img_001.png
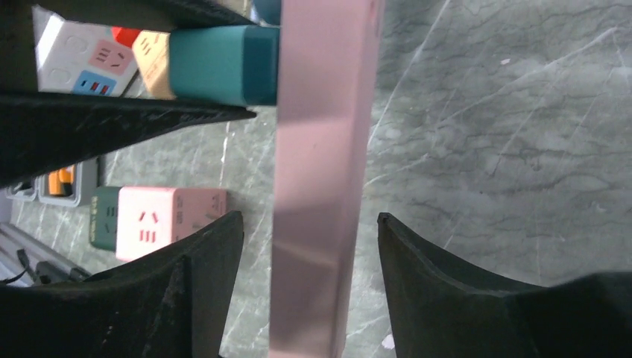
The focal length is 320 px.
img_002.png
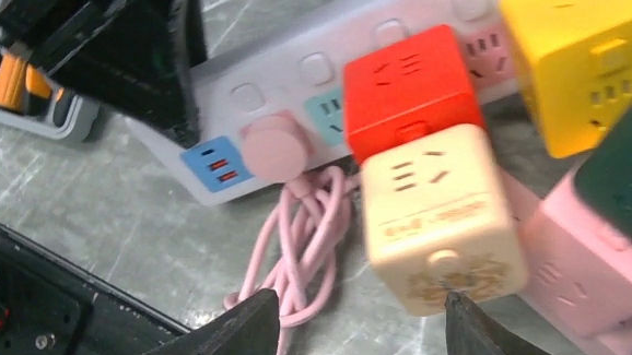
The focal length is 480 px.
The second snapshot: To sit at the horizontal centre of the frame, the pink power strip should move left.
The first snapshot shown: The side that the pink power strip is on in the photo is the left.
